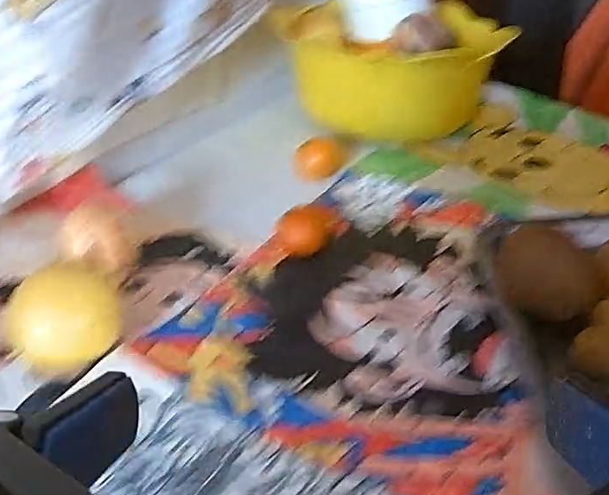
Please tell me the depth of the spot at x=385, y=91 as seen from the camera. Measure in inches.
Answer: As far as I can tell, the spot at x=385, y=91 is 19.5 inches from the camera.
Which is at a greater distance from the camera, the spot at x=540, y=188 or the spot at x=243, y=396?
Answer: In terms of distance to the camera, between the spot at x=540, y=188 and the spot at x=243, y=396 the larger belongs to the spot at x=540, y=188.
Can you tell how far the spot at x=151, y=23 is from the camera (inches)?
Answer: The distance between the camera and the spot at x=151, y=23 comes out to 17.4 inches.
Which has the larger distance to the camera, the spot at x=175, y=269 or the spot at x=550, y=318?
Answer: Of the spot at x=175, y=269 and the spot at x=550, y=318, the one sitting further away is the spot at x=175, y=269.
Checking: how far is the spot at x=154, y=108 from my camera right now (inches)?
Answer: The camera sees the spot at x=154, y=108 at a depth of 19.8 inches.
Please estimate how far the spot at x=151, y=23 lies from the spot at x=550, y=318. Measure in inches.
Answer: The distance from the spot at x=151, y=23 to the spot at x=550, y=318 is 13.4 inches.
Could you work out the distance between the spot at x=175, y=269 and the spot at x=540, y=188 (inches)?
Answer: The vector from the spot at x=175, y=269 to the spot at x=540, y=188 has a length of 11.8 inches.
How far is the spot at x=154, y=108 to the spot at x=385, y=91 (inches)?
Answer: Going straight from the spot at x=154, y=108 to the spot at x=385, y=91 covers 7.4 inches.
